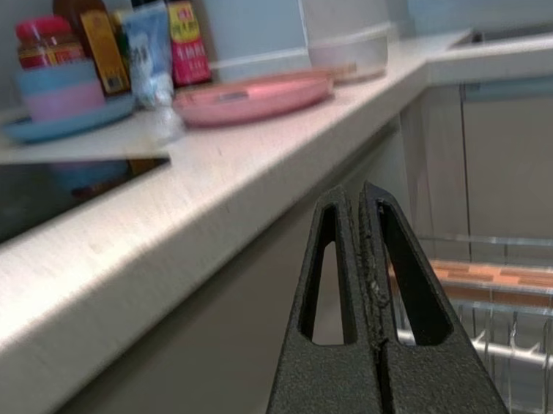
### Find the distance between the rack located at (505,351) and the camera. Answer in a sentence.
Relative to the camera, the rack located at (505,351) sits at a depth of 59.3cm.

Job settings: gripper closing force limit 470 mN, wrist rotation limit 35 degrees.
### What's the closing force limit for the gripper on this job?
The gripper's closing force limit is 470 mN.

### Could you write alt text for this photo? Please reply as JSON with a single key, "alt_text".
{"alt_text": "A black two-fingered gripper beside a pale kitchen counter holding a pink plate, bottles and stacked dishes, with a wire rack at lower right."}

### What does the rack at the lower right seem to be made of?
It seems to be made of metal wire.

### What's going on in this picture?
A black gripper is held next to a light kitchen counter with dishes, bottles and a jar on it, while a wire rack sits below on the right.

### How far into the scene is the spot at (321,52), counting from the camera? Answer in a sentence.
The spot at (321,52) lies at roughly 63.7cm from the camera.

